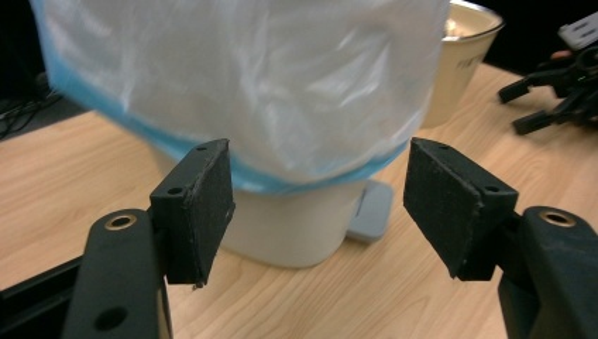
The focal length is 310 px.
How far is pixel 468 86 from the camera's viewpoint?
0.52 meters

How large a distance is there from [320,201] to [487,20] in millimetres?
358

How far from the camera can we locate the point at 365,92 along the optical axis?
0.14m

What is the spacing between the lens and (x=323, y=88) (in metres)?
0.13

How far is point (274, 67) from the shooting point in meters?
0.12

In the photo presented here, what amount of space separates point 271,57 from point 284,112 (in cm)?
2.4

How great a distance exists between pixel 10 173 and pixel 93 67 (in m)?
0.32

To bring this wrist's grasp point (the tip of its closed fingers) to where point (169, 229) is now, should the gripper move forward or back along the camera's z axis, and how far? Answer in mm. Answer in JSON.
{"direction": "back", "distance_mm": 36}

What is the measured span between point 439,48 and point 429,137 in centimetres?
27.8

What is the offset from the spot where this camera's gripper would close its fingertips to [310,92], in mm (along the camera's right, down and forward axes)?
(-5, -35, 20)

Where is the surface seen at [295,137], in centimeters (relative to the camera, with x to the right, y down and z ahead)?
(-0.2, -1.5, 14.1)

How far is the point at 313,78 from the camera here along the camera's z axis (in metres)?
0.13

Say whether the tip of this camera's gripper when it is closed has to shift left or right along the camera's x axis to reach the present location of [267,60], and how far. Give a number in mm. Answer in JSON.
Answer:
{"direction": "left", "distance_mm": 23}

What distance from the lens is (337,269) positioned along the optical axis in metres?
0.28

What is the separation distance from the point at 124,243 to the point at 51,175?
380 mm

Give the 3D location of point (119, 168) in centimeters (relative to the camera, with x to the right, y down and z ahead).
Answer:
(-21.4, -0.1, 36.1)

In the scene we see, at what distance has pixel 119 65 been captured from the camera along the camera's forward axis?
0.14m

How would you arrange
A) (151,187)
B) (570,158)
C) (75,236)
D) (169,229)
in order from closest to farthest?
1. (169,229)
2. (75,236)
3. (151,187)
4. (570,158)

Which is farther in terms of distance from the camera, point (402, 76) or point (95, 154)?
point (95, 154)

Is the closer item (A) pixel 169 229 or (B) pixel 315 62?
(A) pixel 169 229

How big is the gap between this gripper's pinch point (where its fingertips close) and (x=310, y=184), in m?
0.06

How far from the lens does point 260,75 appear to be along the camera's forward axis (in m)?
0.12

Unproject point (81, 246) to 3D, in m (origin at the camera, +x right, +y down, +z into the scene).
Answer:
(-0.206, 0.072, 0.287)

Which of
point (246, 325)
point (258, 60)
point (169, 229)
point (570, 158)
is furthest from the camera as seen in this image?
point (570, 158)

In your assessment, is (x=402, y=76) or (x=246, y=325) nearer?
(x=402, y=76)

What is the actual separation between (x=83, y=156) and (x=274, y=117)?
35.1cm

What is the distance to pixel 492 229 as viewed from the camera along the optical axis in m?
0.07
